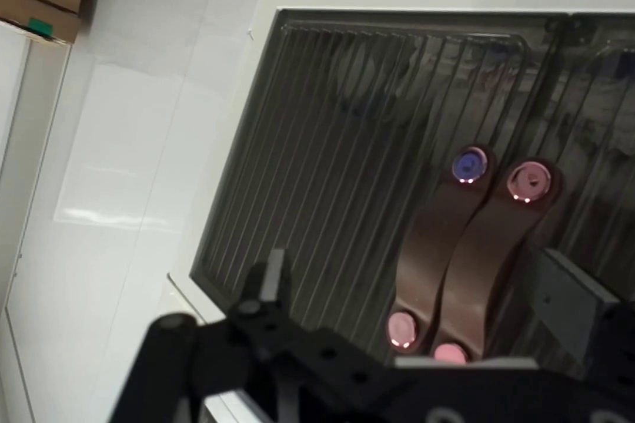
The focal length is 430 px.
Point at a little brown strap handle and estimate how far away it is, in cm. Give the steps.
Location: (525, 194)
Endpoints: (457, 243), (509, 268)
Span in pixels = sqrt((509 - 457)^2 + (268 - 243)^2) = 58 px
True span: about 1.9 cm
Depth = focal length * true span / span in pixels = 430 * 1.9 / 58 = 14.1 cm
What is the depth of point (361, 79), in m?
0.228
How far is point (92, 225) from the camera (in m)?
1.433
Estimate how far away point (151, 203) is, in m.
1.113
